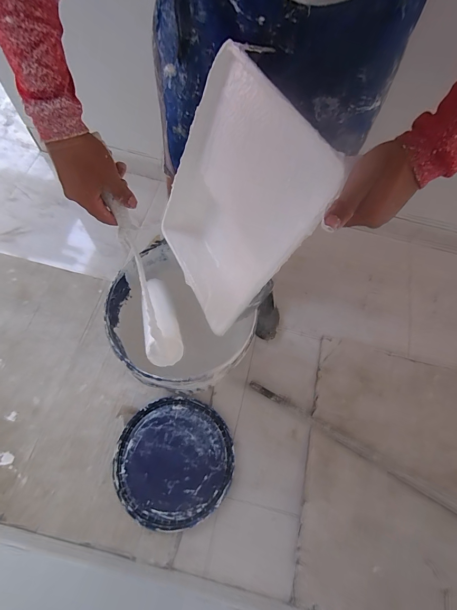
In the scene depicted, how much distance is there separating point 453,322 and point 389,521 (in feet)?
2.192

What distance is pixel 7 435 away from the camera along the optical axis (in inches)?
32.41

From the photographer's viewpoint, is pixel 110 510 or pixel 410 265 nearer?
pixel 110 510

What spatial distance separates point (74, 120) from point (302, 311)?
80.9 cm

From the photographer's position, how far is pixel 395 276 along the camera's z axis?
108.4 cm

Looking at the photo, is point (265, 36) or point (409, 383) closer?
point (265, 36)

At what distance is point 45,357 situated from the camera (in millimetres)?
906

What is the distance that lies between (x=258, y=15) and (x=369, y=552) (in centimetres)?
113.5

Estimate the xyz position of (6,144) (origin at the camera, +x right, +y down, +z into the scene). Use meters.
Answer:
(-0.877, -0.634, 1.205)

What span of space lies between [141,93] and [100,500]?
4.095 feet

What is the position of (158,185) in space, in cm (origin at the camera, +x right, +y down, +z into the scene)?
(-26.9, -45.8, 117.7)

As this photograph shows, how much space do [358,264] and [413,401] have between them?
0.471 meters

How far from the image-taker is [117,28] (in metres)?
0.929

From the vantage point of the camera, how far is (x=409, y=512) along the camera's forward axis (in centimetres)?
82.7

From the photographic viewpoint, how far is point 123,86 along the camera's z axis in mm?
1007

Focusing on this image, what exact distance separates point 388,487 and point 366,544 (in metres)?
0.151

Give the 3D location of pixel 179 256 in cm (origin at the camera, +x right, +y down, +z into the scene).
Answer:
(-10.1, -10.0, 63.0)

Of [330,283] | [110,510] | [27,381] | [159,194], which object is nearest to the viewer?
[110,510]

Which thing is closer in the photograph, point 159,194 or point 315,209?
point 315,209

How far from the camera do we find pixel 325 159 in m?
0.333

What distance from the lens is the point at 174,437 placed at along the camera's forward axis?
83.1cm

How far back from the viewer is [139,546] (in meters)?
0.744

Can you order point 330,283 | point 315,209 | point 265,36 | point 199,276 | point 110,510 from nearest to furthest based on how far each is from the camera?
point 315,209
point 265,36
point 199,276
point 110,510
point 330,283
